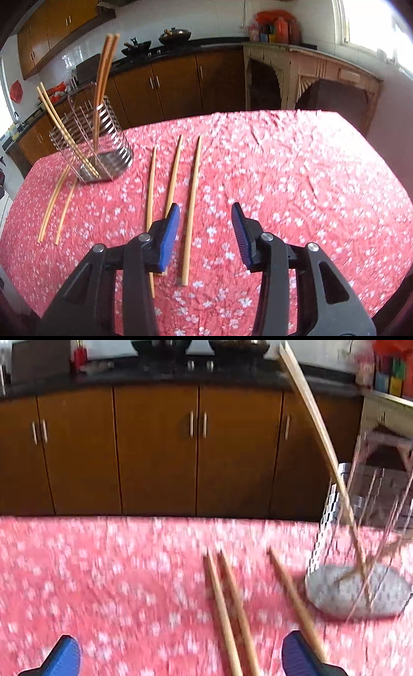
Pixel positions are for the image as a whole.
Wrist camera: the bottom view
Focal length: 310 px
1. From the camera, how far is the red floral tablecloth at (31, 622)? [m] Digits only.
0.25
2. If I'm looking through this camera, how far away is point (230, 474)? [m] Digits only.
1.48
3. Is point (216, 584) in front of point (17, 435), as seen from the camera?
Yes
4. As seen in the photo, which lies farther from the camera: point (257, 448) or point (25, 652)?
point (257, 448)
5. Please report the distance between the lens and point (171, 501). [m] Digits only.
1.53
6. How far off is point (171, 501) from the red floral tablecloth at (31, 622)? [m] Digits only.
1.29
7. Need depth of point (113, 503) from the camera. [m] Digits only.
1.52
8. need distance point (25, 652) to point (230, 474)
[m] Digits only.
1.32
